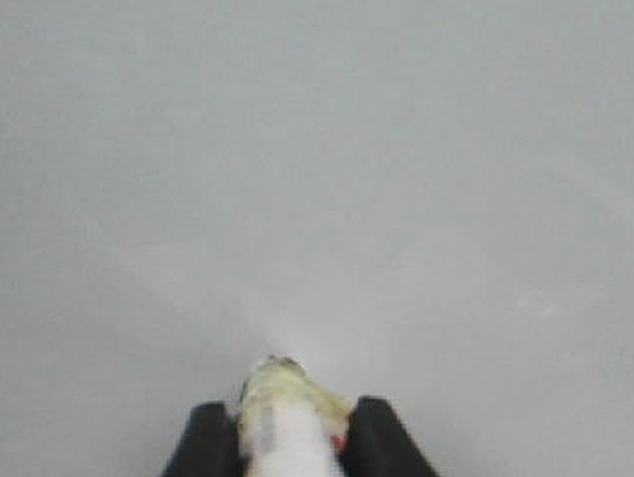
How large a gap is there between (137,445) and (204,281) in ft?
0.17

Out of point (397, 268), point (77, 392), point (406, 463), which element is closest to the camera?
point (406, 463)

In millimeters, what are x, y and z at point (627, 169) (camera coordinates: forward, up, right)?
(168, 13, 59)

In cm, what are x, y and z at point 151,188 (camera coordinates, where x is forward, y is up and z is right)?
(22.6, 1.3, -4.3)

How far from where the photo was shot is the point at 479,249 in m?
0.18

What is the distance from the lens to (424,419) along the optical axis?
0.19 meters

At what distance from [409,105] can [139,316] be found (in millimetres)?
95

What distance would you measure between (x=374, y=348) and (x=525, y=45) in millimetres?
73

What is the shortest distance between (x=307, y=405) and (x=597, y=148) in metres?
0.08

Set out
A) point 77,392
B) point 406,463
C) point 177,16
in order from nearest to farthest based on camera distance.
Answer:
point 406,463
point 177,16
point 77,392

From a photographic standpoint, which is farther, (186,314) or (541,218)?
(186,314)

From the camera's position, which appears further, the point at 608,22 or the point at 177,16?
the point at 177,16

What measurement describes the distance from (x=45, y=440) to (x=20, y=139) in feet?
0.29

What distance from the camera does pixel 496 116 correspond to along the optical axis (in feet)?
0.58

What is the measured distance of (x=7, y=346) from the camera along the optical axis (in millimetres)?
258

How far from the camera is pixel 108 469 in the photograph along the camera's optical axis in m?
0.24

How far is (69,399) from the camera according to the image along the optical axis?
9.74 inches

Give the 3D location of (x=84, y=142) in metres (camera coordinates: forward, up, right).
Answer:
(0.236, 0.026, -0.064)

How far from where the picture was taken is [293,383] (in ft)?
0.50

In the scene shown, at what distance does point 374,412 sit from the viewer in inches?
4.36

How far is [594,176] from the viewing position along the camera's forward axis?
0.17m

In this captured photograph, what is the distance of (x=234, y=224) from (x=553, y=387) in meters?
0.08

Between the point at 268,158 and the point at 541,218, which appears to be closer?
the point at 541,218
